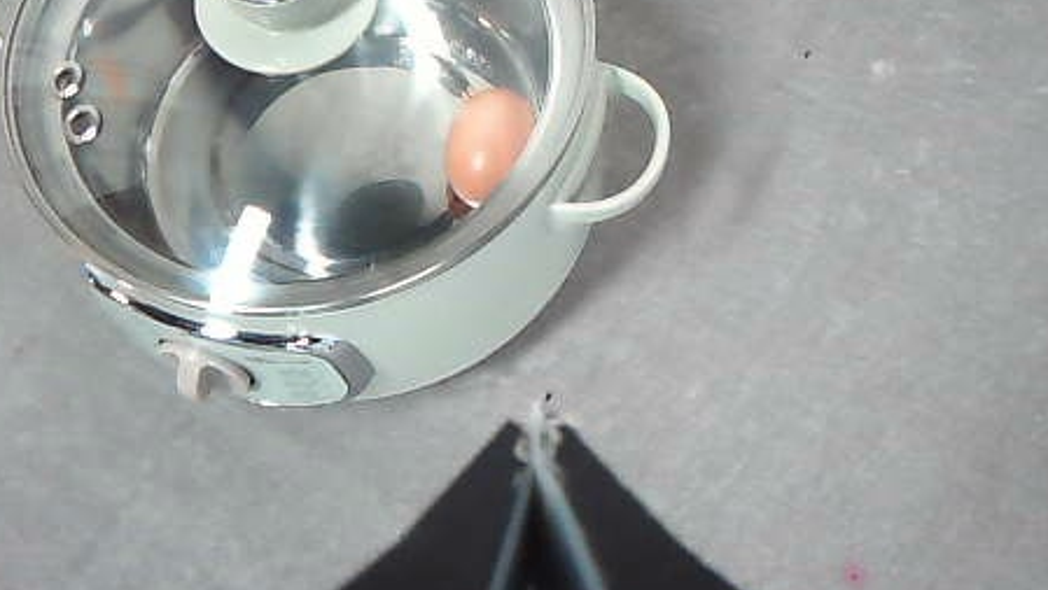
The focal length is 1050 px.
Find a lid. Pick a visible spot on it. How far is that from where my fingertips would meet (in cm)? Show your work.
Where the fingertips would meet: at (545, 444), depth ~ 13.4 cm
Lid: at (302, 36), depth ~ 38.7 cm
Forward = object depth - fingertip depth = 38.7 - 13.4 = 25.3 cm
Right of the fingertips ~ -9.0 cm
Down from the fingertips ~ -10.2 cm
Straight-line distance = sqrt(forward**2 + right**2 + down**2) = sqrt(25.3**2 + (-9.0)**2 + (-10.2)**2) = 28.7 cm
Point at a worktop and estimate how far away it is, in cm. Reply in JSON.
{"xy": [902, 155], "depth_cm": 54.6}
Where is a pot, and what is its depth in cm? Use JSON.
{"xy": [311, 106], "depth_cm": 55.0}
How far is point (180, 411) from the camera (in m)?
0.51
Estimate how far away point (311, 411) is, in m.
0.51
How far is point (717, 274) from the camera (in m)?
0.52
